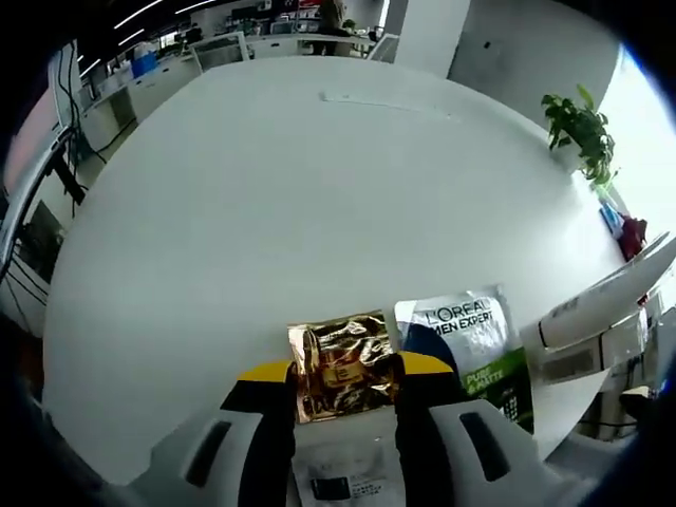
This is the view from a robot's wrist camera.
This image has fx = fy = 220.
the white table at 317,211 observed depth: 7.5 in
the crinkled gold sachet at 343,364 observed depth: 4.6 in
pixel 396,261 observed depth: 6.8 in
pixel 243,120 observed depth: 10.8 in
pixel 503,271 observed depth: 7.1 in
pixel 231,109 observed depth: 11.8 in
